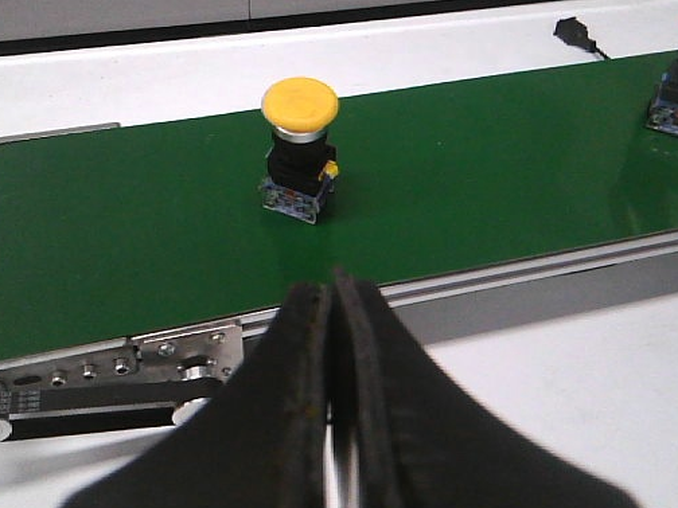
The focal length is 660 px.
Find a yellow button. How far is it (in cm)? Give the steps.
Position in the image: (302, 104)
Edges: (262, 104), (338, 104)
Size in the image = 338 − 262 = 76 px
Real size ≈ 3.5 cm
Depth = focal length × real size / size in the image = 660 × 3.5 / 76 = 30.4 cm
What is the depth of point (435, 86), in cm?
44.6
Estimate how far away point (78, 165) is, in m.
0.388
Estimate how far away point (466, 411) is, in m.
0.075
